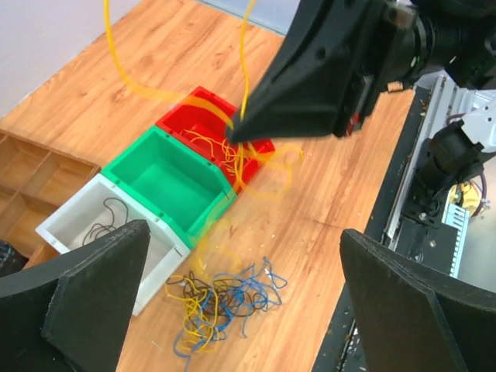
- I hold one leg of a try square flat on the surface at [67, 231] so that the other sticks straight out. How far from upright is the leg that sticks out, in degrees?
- Approximately 86°.
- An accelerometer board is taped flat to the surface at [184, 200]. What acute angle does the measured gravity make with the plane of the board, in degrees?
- Approximately 90°.
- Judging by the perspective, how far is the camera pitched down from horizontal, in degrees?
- Approximately 61°.
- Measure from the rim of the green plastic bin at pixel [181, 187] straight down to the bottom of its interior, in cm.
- Approximately 7.7 cm.
